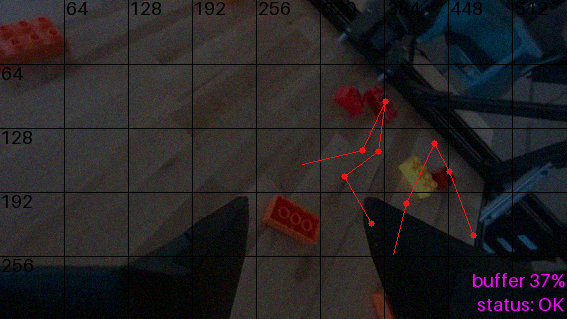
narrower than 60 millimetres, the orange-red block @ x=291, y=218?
Yes
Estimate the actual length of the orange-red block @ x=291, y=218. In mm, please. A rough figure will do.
70 millimetres
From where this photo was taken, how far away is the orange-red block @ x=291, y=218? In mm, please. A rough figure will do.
327 millimetres
